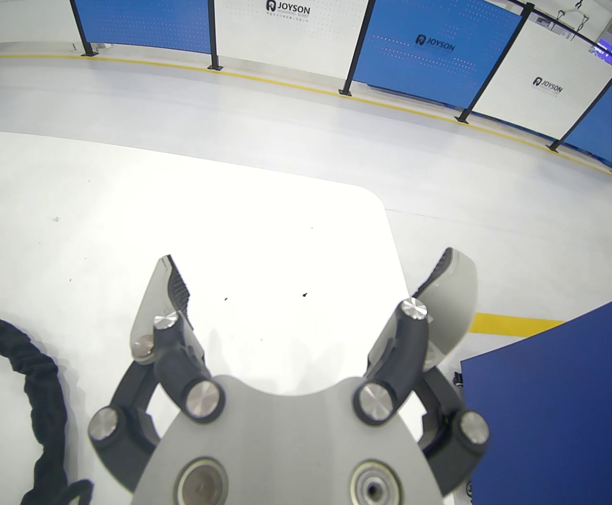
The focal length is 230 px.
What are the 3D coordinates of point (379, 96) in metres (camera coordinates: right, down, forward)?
(0.812, -1.632, 2.496)

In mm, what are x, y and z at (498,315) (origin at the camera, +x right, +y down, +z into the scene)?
(1009, 370, 1173)

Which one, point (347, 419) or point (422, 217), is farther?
point (422, 217)

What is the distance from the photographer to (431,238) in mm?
1350

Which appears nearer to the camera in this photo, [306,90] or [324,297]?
[324,297]

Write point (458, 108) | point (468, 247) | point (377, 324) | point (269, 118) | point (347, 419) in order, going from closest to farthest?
point (347, 419), point (377, 324), point (468, 247), point (269, 118), point (458, 108)

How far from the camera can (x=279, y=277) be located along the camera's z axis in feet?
0.959

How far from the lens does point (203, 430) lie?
53 mm

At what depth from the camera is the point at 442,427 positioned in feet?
0.232

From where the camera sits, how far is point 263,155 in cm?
151.3

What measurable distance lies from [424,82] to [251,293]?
299.3 centimetres

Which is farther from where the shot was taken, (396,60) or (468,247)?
(396,60)

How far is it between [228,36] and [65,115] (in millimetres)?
1535

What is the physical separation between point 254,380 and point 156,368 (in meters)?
0.172

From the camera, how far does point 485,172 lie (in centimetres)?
199.2

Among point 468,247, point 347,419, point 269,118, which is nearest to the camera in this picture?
point 347,419

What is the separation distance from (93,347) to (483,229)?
6.212 ft

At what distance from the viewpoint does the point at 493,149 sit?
232.7 centimetres

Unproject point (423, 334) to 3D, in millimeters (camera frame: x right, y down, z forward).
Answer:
(39, 30, 76)

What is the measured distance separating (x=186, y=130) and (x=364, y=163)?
1266mm

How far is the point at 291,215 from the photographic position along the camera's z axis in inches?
14.44

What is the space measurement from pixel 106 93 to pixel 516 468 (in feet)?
9.926

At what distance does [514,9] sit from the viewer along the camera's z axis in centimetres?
180.4
